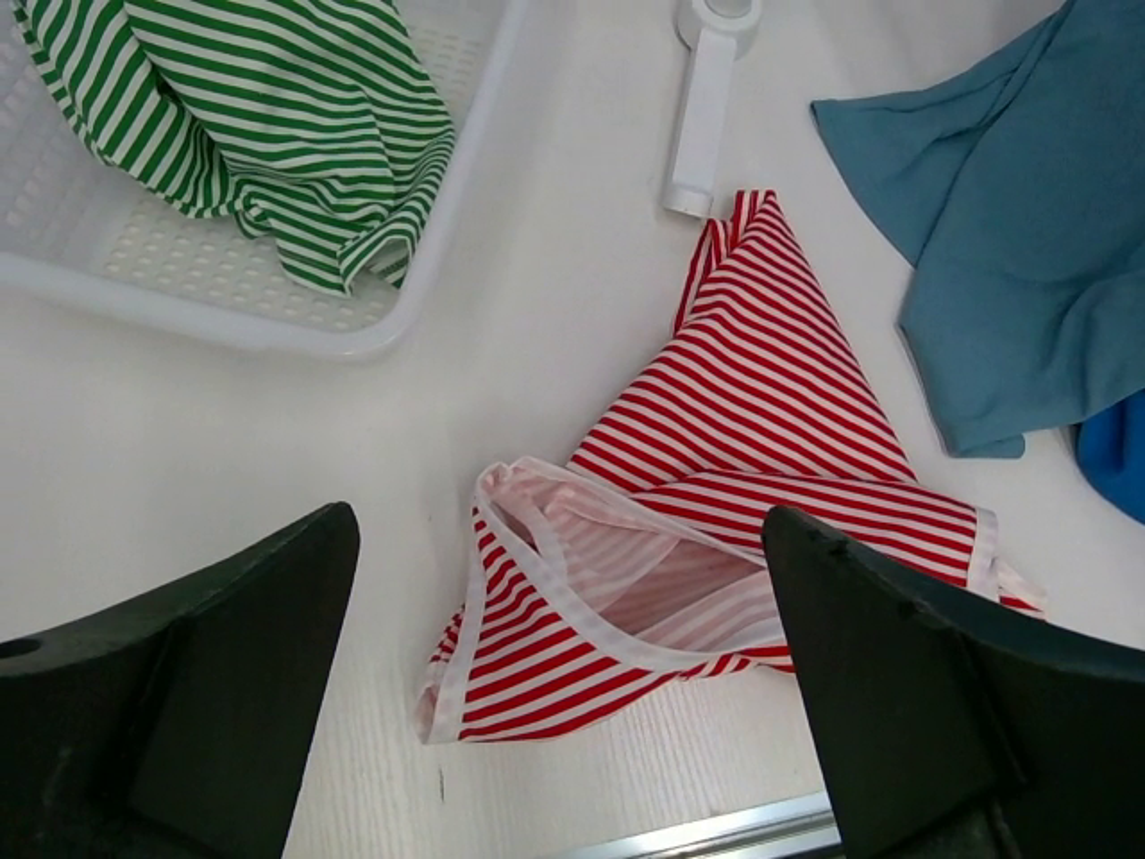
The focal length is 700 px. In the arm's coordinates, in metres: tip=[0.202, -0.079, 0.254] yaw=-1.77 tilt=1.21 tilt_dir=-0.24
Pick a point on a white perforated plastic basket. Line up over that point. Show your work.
White perforated plastic basket: pixel (90, 242)
Where the gripper would land: (529, 610)
Offset right in the image ≈ -0.267 m
Offset up in the image ≈ 0.212 m
Image right, in the arm's axes = (cos(yaw), sin(yaw)) = (cos(-1.77), sin(-1.77)) = (-0.198, -0.980)
Image up, in the arm's axes = (-sin(yaw), cos(yaw)) = (0.980, -0.198)
Move = offset right × image right + offset up × image up = -0.267 × (-0.198, -0.980) + 0.212 × (0.980, -0.198) = (0.261, 0.220) m
Target = tip + move = (0.202, -0.079) + (0.261, 0.220) = (0.463, 0.141) m
Distance to move = √(0.261² + 0.220²) = 0.341 m
Lined up already (within 0.02 m)? 0.341 ≥ 0.02, so no
